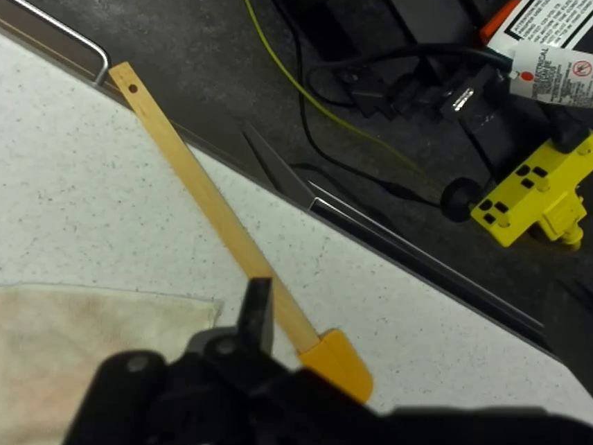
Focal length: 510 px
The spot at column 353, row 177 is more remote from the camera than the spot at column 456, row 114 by 797 millimeters.
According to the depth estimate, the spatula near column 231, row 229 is 326 millimeters from the camera.
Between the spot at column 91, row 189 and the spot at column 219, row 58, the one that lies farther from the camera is the spot at column 219, row 58.
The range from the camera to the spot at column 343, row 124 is 1121 millimeters.
